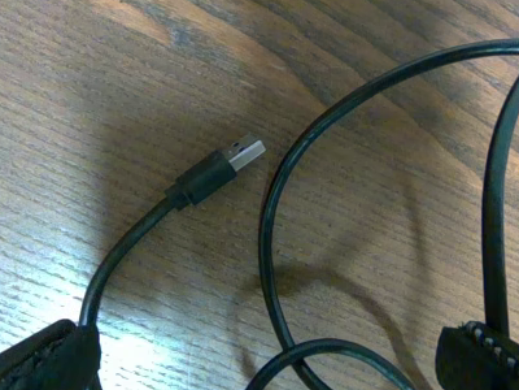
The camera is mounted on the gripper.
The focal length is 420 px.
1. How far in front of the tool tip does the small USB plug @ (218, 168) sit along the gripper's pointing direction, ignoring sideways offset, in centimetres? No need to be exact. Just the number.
6
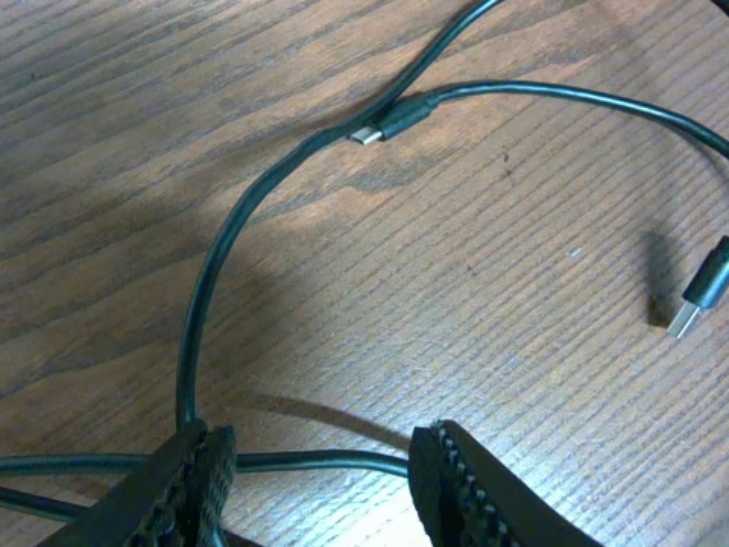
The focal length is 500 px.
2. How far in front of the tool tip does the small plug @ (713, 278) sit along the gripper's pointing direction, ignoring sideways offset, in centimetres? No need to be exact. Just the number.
7
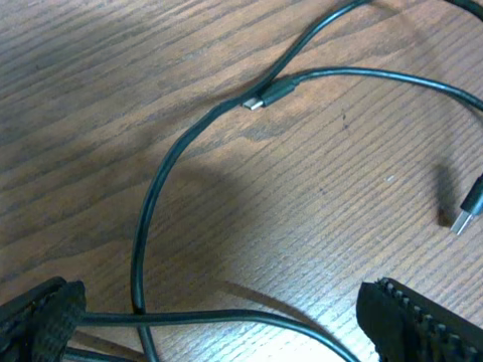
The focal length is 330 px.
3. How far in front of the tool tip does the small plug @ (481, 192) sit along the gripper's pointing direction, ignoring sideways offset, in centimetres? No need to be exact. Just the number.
7
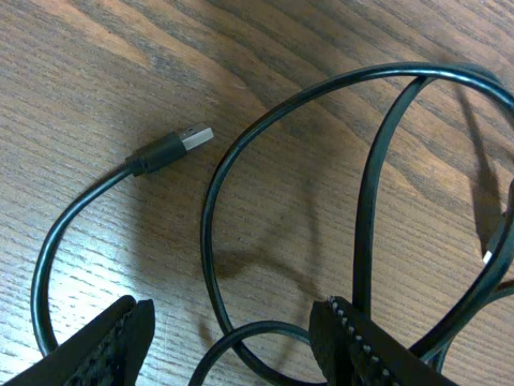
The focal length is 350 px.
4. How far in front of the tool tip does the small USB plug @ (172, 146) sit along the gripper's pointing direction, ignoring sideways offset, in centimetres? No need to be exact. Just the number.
6
